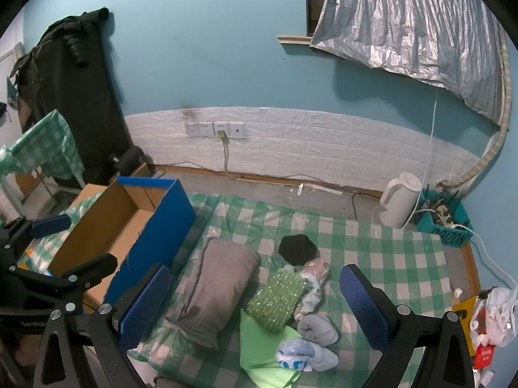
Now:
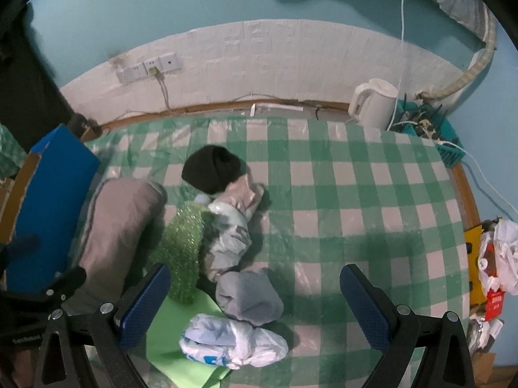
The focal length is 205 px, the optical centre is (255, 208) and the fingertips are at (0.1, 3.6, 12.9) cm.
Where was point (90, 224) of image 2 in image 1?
[200, 269]
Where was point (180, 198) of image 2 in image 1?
[271, 264]
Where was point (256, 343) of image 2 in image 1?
[324, 354]
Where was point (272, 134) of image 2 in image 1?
[335, 230]
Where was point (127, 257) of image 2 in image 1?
[237, 300]
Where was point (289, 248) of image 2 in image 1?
[340, 304]
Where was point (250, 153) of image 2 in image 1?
[320, 241]
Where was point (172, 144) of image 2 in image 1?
[264, 222]
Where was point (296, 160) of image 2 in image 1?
[348, 250]
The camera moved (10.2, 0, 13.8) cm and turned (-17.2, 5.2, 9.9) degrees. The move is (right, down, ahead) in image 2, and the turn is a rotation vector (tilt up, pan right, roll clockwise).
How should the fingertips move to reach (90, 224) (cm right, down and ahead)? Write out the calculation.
Match in image 1: (200, 269)
Lens distortion: too large to triangulate
Depth by eye ~ 20.6 cm
Right of the camera ~ -21.7 cm
Down from the camera ~ 2.1 cm
From the fingertips = (right, down, depth) - fingertips = (-21.7, 2.1, 20.6) - (0.1, 3.6, 12.9) = (-21.8, -1.5, 7.7) cm
Between the fingers? no
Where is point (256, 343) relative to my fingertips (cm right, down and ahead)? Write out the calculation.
Match in image 1: (324, 354)
Lens distortion: too large to triangulate
Depth by eye ~ 14.6 cm
Right of the camera ~ 0.1 cm
Down from the camera ~ 11.4 cm
From the fingertips = (right, down, depth) - fingertips = (0.1, 11.4, 14.6) - (0.1, 3.6, 12.9) = (0.0, 7.8, 1.7) cm
Between the fingers? no
